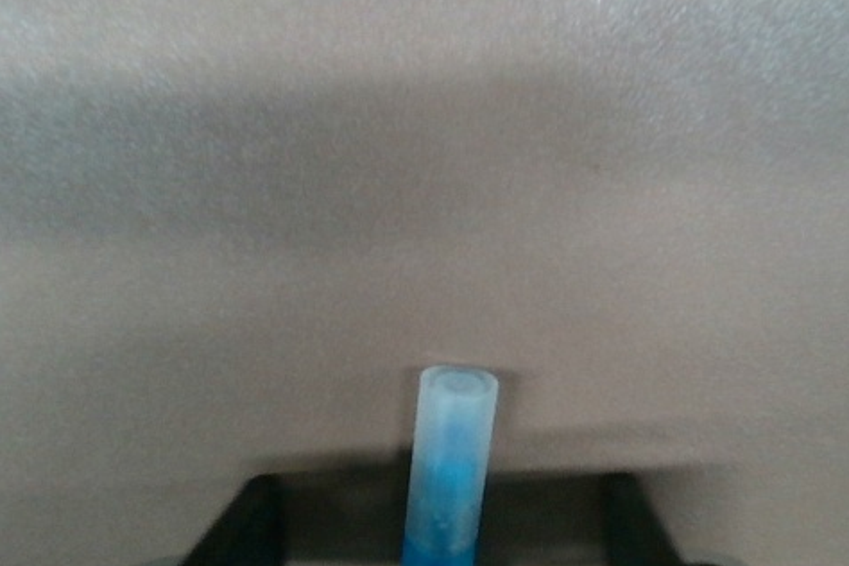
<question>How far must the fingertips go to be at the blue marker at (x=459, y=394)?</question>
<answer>About 1.9 in.</answer>
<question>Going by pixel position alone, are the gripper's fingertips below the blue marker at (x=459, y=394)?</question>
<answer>Yes.</answer>
